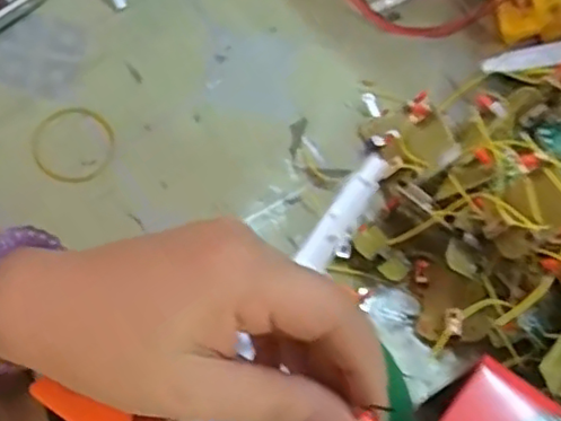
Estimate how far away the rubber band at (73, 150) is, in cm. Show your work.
Opposite edges: (30, 145), (116, 145)
Real size ~ 5.0 cm
Size in the image = 116 - 30 = 86 px
Focal length ~ 670 px
Depth = focal length * real size / size in the image = 670 * 5.0 / 86 = 39.0 cm
